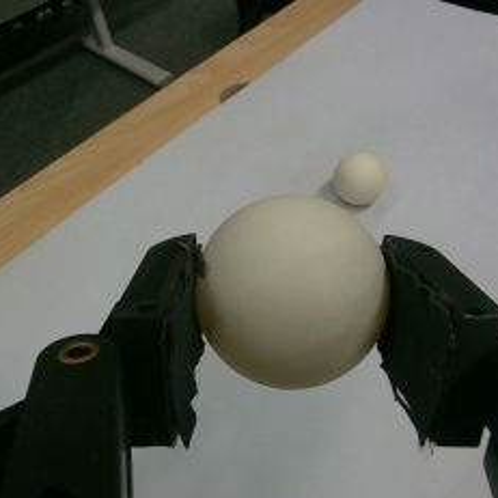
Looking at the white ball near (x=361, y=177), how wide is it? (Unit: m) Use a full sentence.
In reality, the white ball near (x=361, y=177) is 0.037 m wide.

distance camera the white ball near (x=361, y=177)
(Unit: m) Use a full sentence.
The z-distance from the camera to the white ball near (x=361, y=177) is 0.339 m.

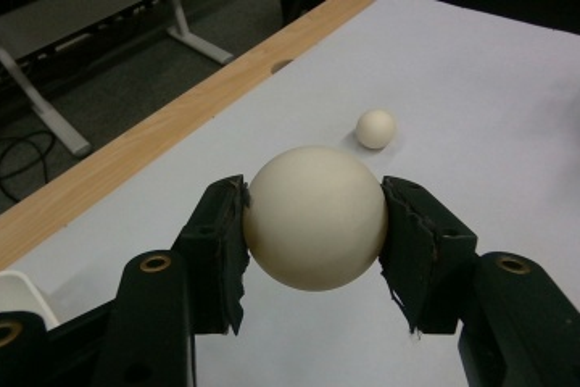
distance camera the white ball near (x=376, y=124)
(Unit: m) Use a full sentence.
The z-distance from the camera to the white ball near (x=376, y=124) is 0.344 m.

